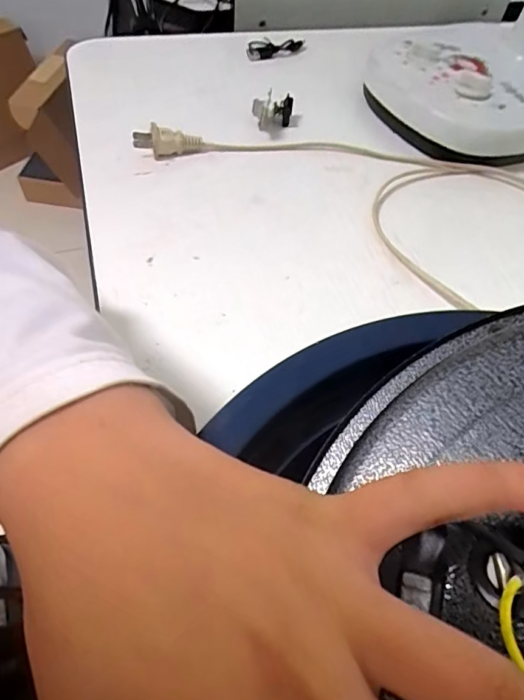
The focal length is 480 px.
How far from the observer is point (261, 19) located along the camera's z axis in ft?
1.929

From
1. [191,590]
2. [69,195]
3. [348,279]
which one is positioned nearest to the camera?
[191,590]

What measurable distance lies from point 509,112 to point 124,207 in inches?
13.04

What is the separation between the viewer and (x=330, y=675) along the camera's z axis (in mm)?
94

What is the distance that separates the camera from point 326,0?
2.075ft

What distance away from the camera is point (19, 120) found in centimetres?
122.3

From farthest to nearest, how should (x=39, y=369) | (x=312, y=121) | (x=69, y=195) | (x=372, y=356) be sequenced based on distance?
(x=69, y=195) > (x=312, y=121) > (x=372, y=356) > (x=39, y=369)

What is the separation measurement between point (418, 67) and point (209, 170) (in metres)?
0.215

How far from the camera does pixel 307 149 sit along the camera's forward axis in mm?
423

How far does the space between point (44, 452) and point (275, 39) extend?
1.763ft

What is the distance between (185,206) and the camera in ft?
1.189

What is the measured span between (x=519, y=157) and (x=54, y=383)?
44.4cm

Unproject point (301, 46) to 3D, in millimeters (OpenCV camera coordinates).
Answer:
(43, -334, 524)

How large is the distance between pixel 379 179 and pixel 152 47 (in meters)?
0.318

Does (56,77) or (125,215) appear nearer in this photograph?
(125,215)

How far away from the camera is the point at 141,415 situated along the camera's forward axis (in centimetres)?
13.6

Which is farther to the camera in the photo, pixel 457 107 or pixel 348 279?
pixel 457 107

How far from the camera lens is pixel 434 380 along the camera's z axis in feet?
0.564

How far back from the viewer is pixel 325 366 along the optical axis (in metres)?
0.191

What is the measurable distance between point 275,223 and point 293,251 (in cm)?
3.1

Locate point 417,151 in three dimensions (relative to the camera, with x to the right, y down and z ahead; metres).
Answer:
(0.139, -0.177, 0.423)

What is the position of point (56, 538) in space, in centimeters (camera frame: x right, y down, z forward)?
(-4.9, 4.5, 11.4)

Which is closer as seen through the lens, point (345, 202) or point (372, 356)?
point (372, 356)
